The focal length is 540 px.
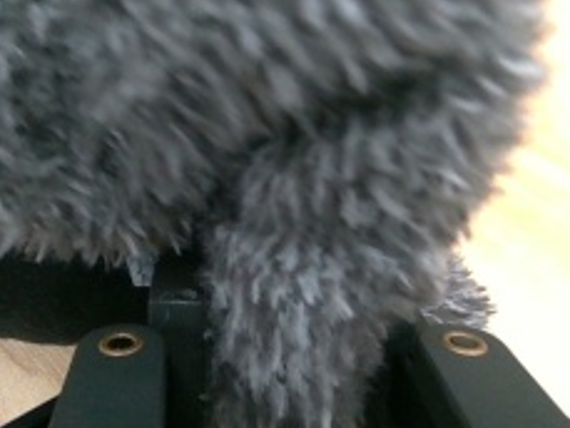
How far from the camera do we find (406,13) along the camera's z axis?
0.07 m

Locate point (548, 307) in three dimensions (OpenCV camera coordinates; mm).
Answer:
(71, 25, 156)

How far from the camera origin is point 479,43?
6.9 centimetres

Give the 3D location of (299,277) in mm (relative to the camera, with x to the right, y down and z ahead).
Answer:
(2, 9, 76)

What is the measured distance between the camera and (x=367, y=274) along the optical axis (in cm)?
7.5

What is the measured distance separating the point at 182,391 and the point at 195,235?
24mm

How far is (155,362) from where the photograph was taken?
67 mm

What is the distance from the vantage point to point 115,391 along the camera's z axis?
0.06 metres

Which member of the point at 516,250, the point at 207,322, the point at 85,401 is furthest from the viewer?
the point at 516,250

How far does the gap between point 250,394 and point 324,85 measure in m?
0.04

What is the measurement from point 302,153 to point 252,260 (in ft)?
0.06

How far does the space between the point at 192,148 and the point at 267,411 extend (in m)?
0.04

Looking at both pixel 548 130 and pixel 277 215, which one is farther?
pixel 548 130

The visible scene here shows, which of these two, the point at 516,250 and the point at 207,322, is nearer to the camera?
the point at 207,322

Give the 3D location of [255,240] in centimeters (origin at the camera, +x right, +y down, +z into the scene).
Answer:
(-0.5, 0.4, 7.9)

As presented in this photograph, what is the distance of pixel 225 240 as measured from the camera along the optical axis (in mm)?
81

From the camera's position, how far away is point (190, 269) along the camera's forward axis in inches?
3.32

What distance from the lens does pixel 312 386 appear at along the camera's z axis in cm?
7.4

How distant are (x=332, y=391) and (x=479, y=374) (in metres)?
0.02

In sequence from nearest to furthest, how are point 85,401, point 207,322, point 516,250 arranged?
point 85,401 < point 207,322 < point 516,250

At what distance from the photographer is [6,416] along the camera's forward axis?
0.14 m
